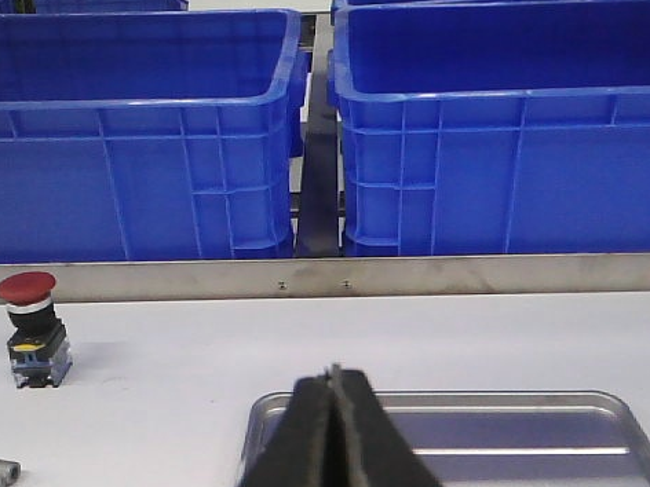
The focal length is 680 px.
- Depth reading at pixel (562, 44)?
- Maybe 30.7 inches.
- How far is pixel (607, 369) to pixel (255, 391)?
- approx 9.7 inches
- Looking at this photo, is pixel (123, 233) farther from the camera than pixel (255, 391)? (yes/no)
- yes
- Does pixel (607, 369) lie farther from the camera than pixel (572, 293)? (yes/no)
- no
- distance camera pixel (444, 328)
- About 21.1 inches.
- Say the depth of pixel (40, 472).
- 15.7 inches from the camera.
